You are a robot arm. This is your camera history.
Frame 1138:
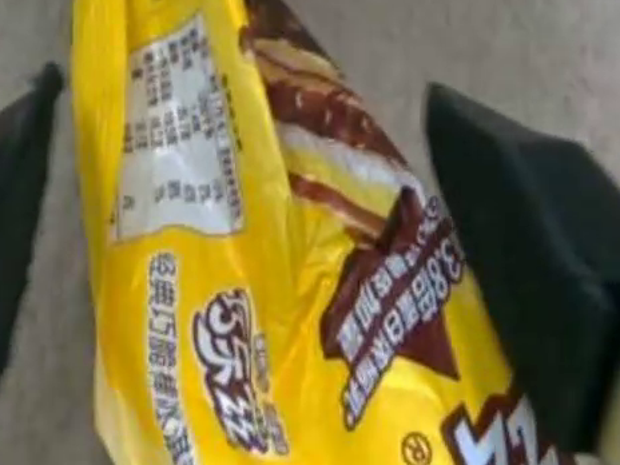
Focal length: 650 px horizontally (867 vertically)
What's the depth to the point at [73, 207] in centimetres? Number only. 14.9
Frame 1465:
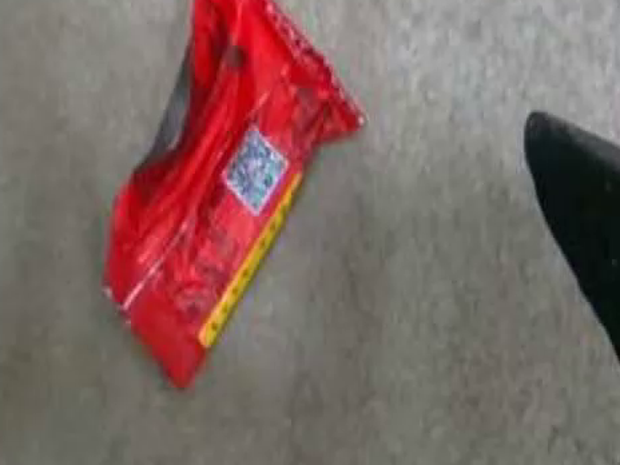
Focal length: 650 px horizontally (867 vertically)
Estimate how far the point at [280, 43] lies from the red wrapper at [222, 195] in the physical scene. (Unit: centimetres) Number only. 3.3
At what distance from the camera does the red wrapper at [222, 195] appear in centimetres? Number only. 15.9
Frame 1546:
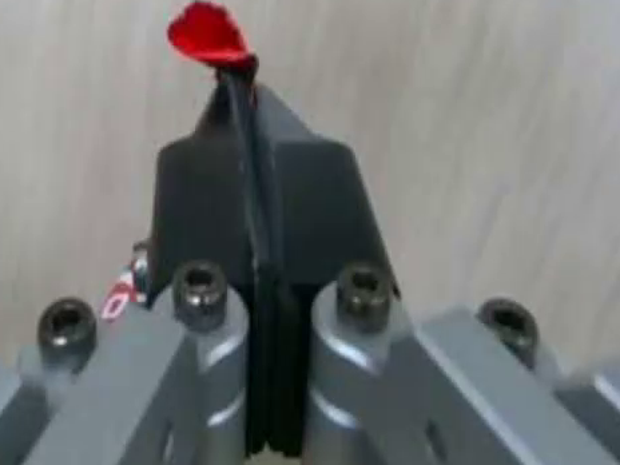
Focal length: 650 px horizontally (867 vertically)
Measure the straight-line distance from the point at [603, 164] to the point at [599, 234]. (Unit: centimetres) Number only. 1.8
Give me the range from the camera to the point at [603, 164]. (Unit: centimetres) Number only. 20.0
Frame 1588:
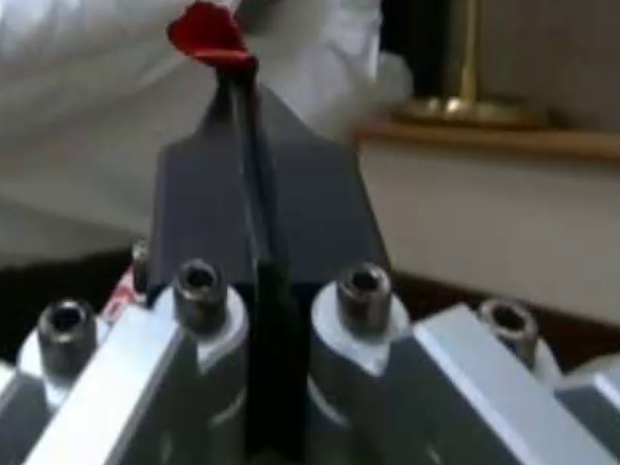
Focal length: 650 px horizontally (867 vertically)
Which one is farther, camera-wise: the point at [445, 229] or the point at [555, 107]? point at [555, 107]
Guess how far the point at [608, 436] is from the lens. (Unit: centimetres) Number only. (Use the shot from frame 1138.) 8.9
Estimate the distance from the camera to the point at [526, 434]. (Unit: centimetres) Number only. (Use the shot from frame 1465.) 17.7
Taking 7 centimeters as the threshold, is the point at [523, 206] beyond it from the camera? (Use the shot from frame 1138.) Yes
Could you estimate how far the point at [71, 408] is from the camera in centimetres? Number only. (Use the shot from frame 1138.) 13.5
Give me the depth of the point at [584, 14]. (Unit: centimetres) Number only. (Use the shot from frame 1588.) 111.2
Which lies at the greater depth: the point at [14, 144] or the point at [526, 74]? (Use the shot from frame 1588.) point at [526, 74]
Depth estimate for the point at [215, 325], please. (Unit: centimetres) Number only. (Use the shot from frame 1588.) 9.3
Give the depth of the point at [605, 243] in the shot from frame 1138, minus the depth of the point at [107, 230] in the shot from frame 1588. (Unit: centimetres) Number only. -61.0
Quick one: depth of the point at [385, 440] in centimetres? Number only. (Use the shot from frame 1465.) 17.2
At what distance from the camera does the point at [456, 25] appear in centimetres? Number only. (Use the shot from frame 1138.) 19.1
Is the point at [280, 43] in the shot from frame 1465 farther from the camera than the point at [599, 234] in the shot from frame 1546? No
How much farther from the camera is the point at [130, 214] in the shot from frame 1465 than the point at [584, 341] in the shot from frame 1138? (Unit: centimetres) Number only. 7.0
